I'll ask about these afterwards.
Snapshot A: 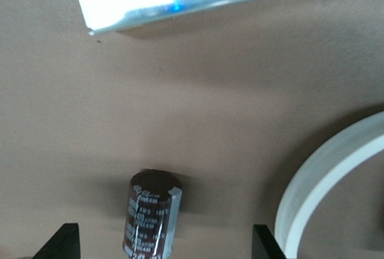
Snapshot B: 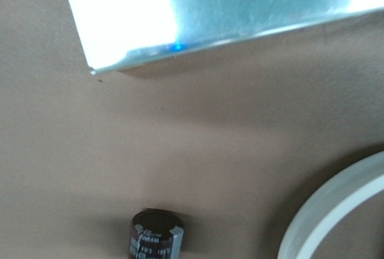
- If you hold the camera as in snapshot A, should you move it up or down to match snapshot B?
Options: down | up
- up
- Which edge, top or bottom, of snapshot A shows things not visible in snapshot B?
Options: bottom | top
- bottom
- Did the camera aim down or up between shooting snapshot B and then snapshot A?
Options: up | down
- down
